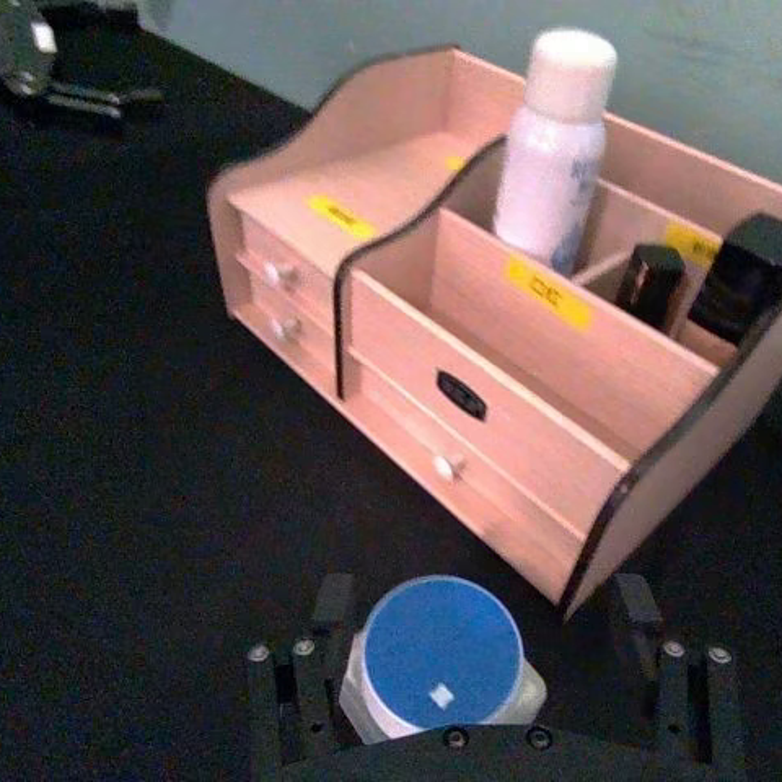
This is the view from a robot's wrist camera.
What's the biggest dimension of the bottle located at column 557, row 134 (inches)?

Approximately 3.7 in.

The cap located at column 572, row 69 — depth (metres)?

Approximately 0.253 m.

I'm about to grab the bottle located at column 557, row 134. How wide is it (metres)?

Approximately 0.041 m.

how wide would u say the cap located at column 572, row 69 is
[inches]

Approximately 1.3 in.

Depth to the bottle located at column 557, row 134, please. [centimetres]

Approximately 26.9 cm.

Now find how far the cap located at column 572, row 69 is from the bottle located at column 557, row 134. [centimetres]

Approximately 2.6 cm.

